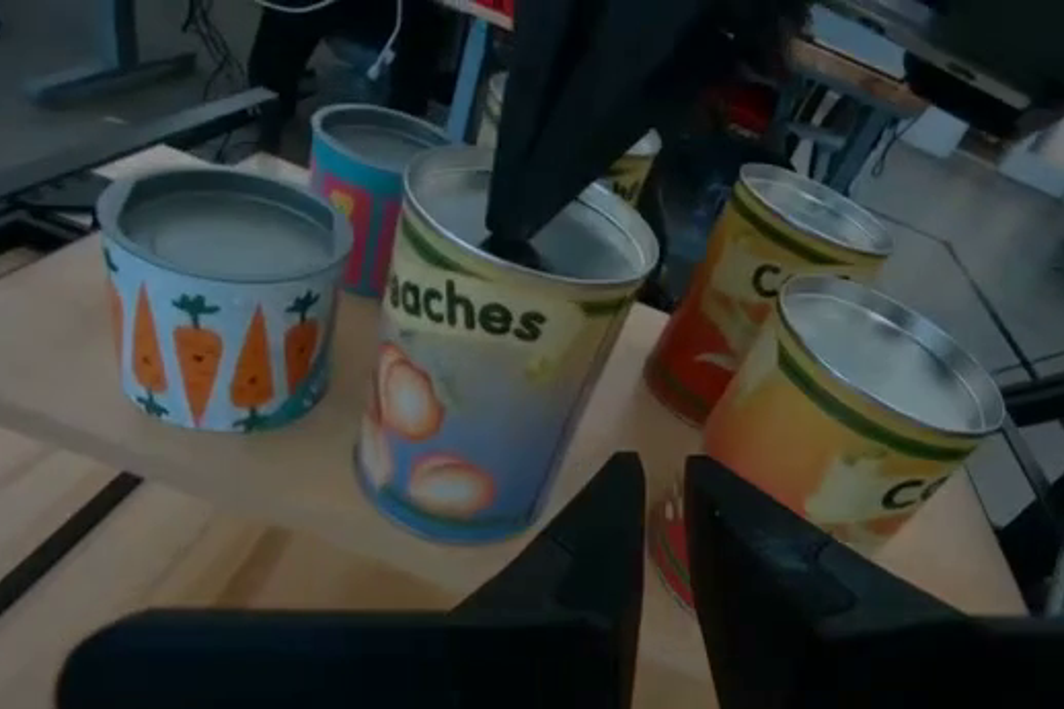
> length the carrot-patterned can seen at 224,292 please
3.2 inches
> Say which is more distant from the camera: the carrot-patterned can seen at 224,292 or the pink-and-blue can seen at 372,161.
The pink-and-blue can
